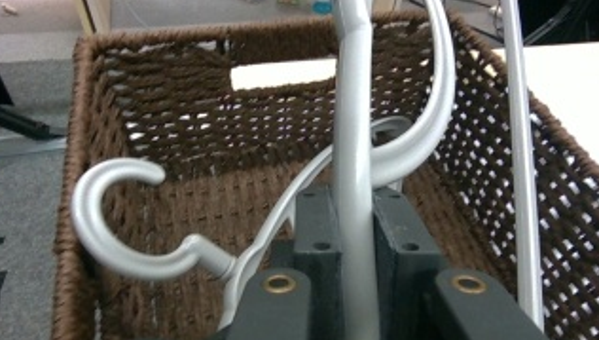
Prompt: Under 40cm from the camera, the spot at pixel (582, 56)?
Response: no

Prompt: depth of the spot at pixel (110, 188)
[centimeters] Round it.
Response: 24cm

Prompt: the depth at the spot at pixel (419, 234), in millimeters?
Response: 83mm

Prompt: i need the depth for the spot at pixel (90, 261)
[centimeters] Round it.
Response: 18cm

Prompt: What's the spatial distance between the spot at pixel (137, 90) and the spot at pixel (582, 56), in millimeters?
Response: 597mm

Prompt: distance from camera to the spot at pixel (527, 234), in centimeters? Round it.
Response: 15cm

